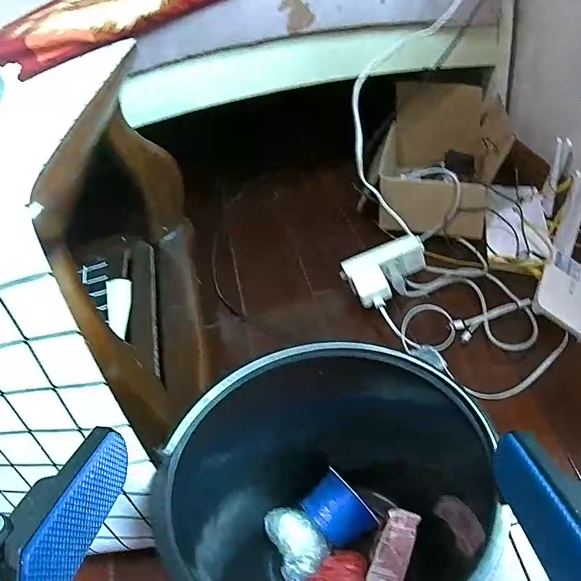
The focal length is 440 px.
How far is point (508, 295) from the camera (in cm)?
66.7
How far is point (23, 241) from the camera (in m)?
0.180
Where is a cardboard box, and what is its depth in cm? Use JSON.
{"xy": [438, 154], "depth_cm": 89.6}
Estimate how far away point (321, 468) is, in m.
0.451
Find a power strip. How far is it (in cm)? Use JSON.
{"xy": [384, 265], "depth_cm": 68.4}
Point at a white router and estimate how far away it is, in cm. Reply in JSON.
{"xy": [567, 290], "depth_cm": 61.3}
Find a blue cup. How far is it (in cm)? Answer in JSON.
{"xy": [338, 509], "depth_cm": 41.6}
